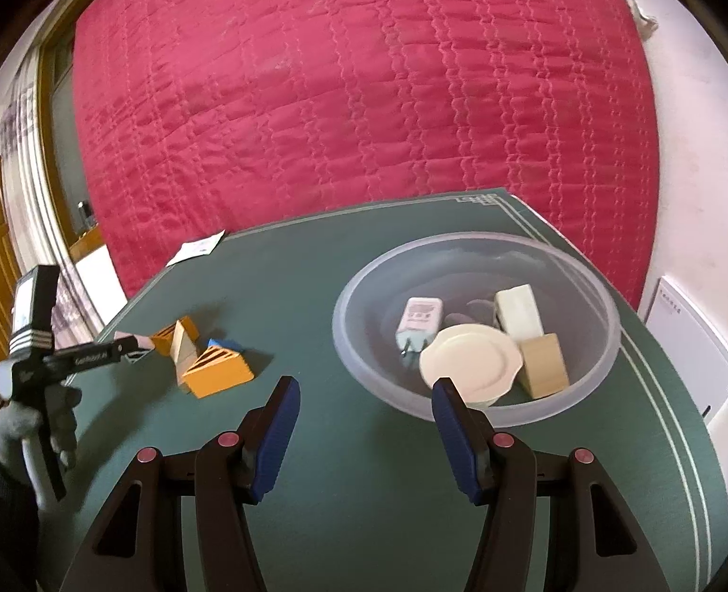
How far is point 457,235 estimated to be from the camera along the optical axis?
29.4 cm

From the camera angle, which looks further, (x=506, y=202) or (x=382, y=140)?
(x=382, y=140)

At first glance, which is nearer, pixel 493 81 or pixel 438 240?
pixel 438 240

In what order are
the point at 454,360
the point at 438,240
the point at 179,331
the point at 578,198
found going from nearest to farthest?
the point at 454,360, the point at 179,331, the point at 438,240, the point at 578,198

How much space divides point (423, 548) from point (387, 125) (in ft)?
2.000

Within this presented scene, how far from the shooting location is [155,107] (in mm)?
491

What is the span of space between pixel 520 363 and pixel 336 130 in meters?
0.540

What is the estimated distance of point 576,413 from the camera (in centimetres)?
14.0

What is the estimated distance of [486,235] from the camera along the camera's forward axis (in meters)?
0.285

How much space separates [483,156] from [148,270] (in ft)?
3.152

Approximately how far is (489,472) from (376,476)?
10.2 cm

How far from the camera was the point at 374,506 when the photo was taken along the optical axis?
0.128m

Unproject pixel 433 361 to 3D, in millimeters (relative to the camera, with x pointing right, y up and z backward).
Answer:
(44, -41, -178)

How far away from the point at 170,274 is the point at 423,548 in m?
0.643

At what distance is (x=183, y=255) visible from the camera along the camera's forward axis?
593mm

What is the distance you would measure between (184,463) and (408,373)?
0.161m

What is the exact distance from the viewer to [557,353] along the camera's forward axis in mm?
158

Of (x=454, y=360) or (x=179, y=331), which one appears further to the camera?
(x=179, y=331)

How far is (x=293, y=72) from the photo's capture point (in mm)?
452

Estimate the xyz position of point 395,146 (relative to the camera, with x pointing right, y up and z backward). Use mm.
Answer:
(62, 298, -525)

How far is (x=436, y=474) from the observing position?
0.137 metres

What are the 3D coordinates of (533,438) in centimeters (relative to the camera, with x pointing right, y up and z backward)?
(10.1, -8.4, -13.8)

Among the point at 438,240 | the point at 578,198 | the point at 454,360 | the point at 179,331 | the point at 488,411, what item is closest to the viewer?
the point at 488,411
